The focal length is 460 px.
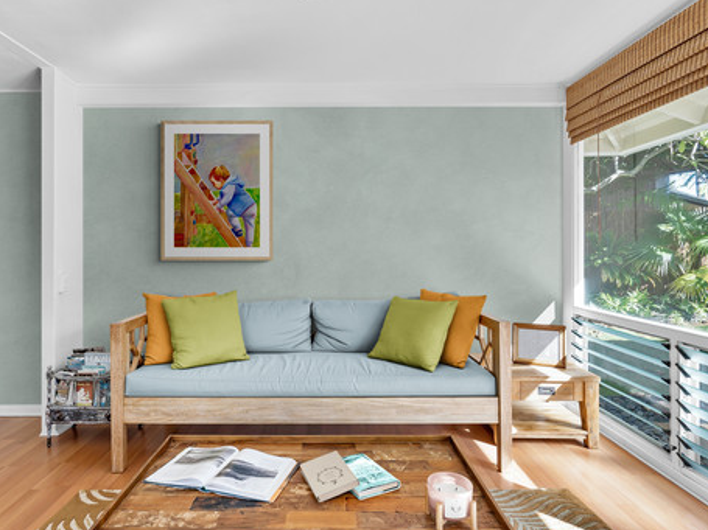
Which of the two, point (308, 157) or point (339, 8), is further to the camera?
point (308, 157)

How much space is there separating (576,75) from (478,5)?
4.40 ft

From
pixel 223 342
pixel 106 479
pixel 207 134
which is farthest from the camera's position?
pixel 207 134

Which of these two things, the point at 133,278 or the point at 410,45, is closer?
the point at 410,45

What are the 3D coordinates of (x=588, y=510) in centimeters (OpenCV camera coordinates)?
(108, 114, 223)

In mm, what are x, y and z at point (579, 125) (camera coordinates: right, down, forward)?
(1570, -983, 3353)

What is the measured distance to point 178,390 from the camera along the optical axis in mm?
2527

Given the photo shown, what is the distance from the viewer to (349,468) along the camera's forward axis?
1696 mm

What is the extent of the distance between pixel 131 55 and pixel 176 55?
0.95 feet

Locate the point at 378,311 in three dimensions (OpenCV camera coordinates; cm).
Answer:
(17, 33, 328)

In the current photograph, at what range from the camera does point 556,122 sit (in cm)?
358

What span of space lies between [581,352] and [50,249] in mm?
3802

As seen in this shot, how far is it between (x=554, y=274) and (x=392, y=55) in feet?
6.55

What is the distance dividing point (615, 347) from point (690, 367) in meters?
0.61

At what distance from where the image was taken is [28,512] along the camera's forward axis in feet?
6.79

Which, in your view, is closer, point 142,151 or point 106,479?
point 106,479

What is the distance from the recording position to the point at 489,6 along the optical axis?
8.07 ft

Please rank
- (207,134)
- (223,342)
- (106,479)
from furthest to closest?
(207,134)
(223,342)
(106,479)

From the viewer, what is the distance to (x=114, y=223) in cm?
340

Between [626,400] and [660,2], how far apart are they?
227 cm

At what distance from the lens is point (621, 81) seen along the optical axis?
292 cm

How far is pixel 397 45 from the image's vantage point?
2.87m

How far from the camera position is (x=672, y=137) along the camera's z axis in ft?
8.87
